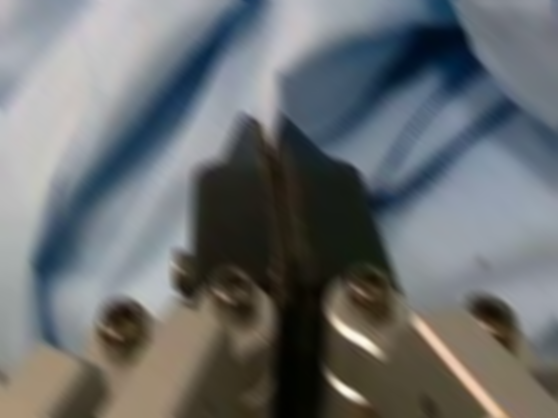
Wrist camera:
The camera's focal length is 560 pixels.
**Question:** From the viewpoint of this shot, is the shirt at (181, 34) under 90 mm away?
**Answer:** No

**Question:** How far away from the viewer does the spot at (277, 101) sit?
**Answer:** That's 139 mm.

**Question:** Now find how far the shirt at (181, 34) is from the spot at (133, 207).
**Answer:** Approximately 40 mm.

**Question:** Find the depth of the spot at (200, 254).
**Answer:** 102 mm.

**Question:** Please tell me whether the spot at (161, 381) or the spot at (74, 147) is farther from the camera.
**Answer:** The spot at (74, 147) is farther.

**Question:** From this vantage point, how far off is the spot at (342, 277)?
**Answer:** It's about 100 mm away.

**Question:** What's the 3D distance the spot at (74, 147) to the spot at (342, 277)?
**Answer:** They're about 95 mm apart.

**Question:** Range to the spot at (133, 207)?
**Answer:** The depth is 158 mm.

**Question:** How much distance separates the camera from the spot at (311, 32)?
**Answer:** Approximately 142 mm.

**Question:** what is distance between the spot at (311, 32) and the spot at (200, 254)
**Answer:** approx 61 mm

